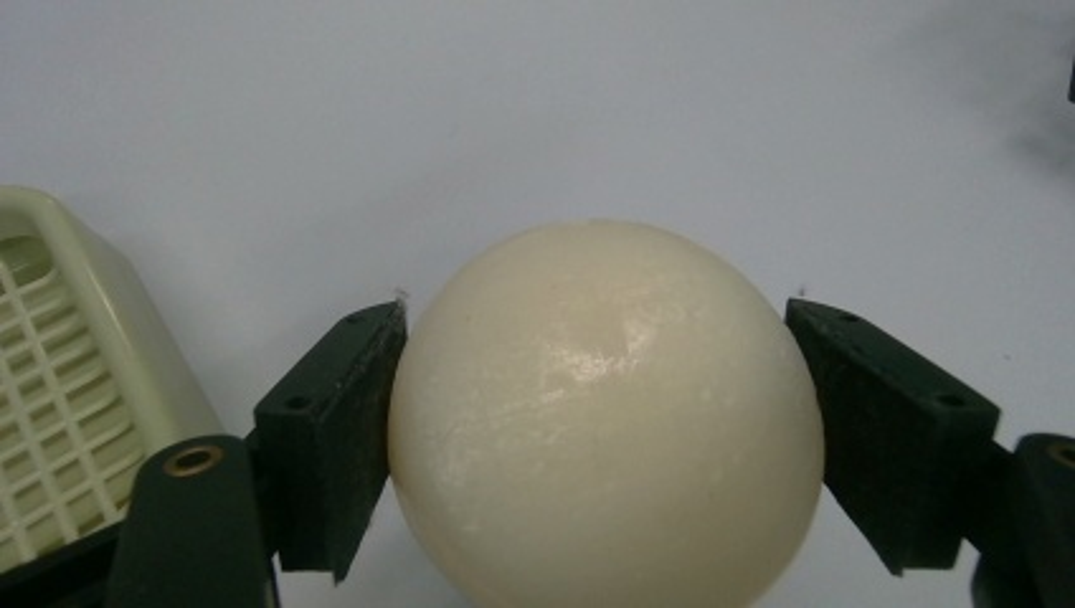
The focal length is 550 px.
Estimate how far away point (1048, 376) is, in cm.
19.1
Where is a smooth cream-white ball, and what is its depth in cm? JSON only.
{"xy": [607, 449], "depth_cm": 6.9}
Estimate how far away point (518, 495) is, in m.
0.068
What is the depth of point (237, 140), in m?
0.218
